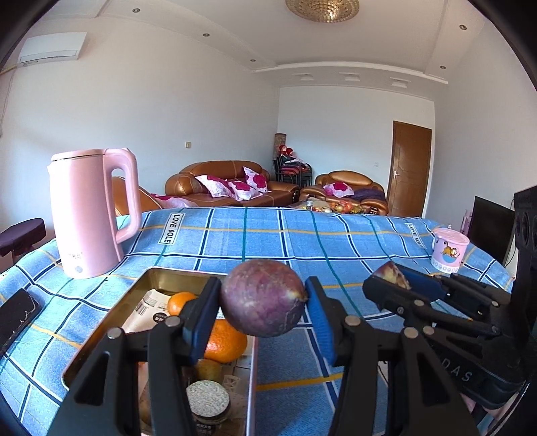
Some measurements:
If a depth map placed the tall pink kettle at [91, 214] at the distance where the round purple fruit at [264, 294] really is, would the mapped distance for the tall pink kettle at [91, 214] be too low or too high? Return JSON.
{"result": "too low"}
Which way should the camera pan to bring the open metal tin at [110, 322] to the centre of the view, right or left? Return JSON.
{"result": "left"}
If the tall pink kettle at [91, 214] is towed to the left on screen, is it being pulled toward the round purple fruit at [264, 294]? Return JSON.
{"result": "no"}
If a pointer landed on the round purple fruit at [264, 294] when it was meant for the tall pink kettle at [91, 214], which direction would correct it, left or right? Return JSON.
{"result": "left"}
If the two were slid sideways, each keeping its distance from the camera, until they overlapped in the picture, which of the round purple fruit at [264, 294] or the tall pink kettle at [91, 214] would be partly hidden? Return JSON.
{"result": "the tall pink kettle"}
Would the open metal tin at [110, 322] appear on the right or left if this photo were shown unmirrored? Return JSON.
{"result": "left"}
